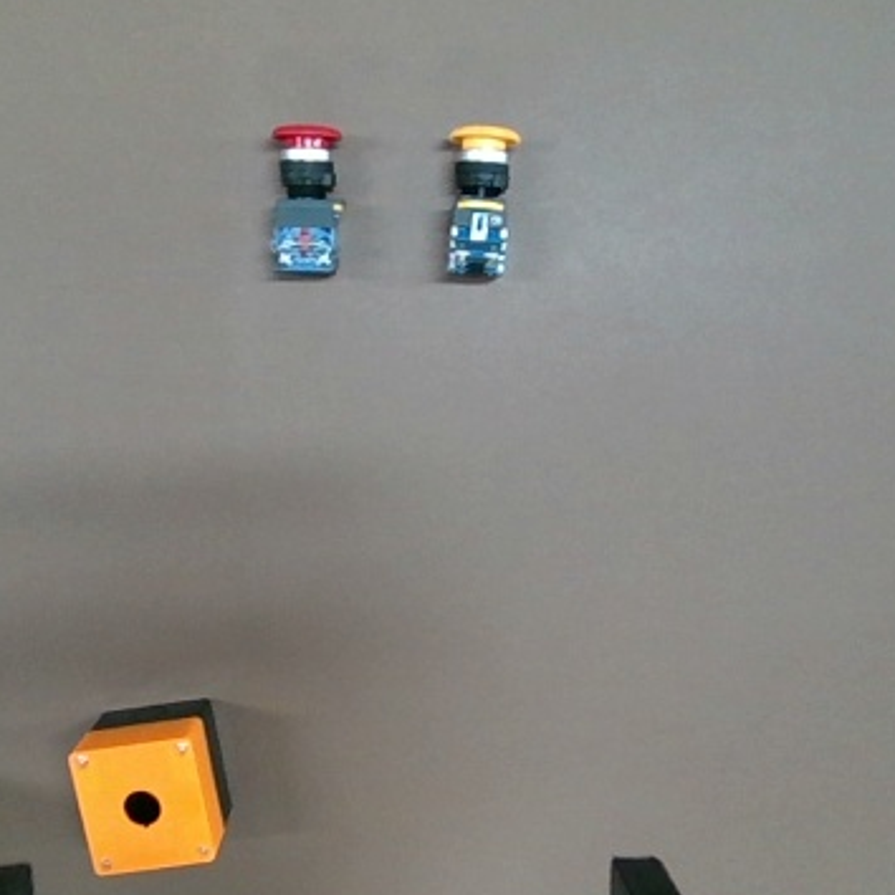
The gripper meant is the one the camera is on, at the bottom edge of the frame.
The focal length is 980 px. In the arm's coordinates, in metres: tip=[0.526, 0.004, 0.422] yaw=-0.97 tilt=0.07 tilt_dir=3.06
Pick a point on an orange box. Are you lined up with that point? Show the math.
Orange box: at (147, 769)
Going straight down, the gripper lands at: (395, 498)
Error right in the image ~ -0.142 m
Error up in the image ~ -0.147 m
Image right, in the arm's axes = (cos(yaw), sin(yaw)) = (cos(-0.97), sin(-0.97)) = (0.565, -0.825)
Image up, in the arm's axes = (-sin(yaw), cos(yaw)) = (0.825, 0.565)
Move = error right * image right + error up * image up = -0.142 * (0.565, -0.825) + (-0.147) * (0.825, 0.565) = (-0.202, 0.034) m
New position = tip + move = (0.526, 0.004) + (-0.202, 0.034) = (0.324, 0.038) m
Distance to move = sqrt((-0.202)**2 + 0.034**2) = 0.205 m
Lined up (within 0.02 m)? 0.205 >= 0.02, so no
